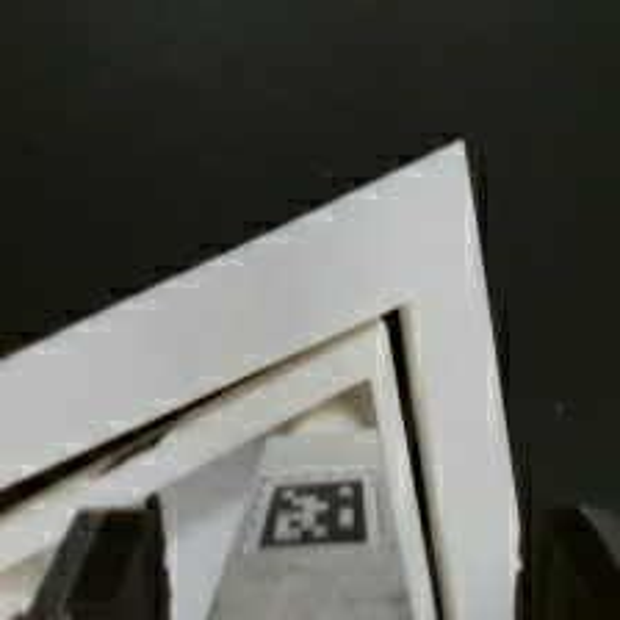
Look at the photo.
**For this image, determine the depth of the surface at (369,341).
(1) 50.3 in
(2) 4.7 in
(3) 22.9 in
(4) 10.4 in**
2

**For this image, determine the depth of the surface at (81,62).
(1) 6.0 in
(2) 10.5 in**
1

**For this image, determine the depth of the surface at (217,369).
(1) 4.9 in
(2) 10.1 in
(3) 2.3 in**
1

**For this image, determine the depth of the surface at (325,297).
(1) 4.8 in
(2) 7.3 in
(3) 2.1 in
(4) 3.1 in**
1

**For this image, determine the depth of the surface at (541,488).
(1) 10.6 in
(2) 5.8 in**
2

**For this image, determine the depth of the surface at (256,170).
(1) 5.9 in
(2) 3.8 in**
1

